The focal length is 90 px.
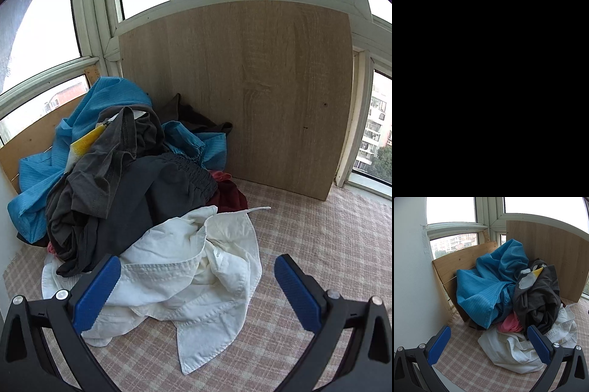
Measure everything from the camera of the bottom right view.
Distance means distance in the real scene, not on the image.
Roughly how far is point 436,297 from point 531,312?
312mm

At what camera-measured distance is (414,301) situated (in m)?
0.207

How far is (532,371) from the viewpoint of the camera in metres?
0.188

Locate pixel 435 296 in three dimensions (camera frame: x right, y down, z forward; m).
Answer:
(-0.197, 0.007, 0.286)

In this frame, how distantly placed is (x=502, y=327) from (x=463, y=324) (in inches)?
7.21

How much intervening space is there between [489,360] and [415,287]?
32.0cm

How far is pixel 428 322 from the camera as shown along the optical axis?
27.0 centimetres

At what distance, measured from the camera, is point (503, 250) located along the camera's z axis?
0.363 metres

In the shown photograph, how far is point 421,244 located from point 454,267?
150 millimetres

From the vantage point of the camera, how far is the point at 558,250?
35.8 cm

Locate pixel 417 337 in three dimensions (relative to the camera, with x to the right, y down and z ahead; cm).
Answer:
(-25.9, 14.8, 22.2)

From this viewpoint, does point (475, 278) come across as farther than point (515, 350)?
Yes

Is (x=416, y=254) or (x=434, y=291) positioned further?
(x=434, y=291)

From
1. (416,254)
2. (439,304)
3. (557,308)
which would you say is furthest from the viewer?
(439,304)

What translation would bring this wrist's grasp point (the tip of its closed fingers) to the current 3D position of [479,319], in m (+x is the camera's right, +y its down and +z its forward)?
(-0.027, 0.024, 0.097)

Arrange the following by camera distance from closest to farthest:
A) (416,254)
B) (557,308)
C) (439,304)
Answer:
(416,254), (557,308), (439,304)

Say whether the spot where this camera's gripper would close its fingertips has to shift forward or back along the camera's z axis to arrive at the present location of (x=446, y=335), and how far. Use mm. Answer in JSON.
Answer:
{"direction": "back", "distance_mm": 39}

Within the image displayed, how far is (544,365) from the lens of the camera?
199 millimetres

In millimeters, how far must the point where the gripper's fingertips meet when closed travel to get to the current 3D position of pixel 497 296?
139

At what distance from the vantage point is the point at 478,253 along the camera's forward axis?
0.409 meters

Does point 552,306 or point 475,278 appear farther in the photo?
point 475,278

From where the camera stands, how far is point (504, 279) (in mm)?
376

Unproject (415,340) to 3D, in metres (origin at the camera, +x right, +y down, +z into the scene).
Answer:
(-0.267, 0.158, 0.210)

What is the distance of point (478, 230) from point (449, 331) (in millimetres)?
534

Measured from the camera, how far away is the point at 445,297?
33.2cm

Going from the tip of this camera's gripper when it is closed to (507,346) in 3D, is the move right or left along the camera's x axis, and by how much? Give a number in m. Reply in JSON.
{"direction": "right", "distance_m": 0.050}

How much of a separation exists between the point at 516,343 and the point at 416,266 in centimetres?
36.0
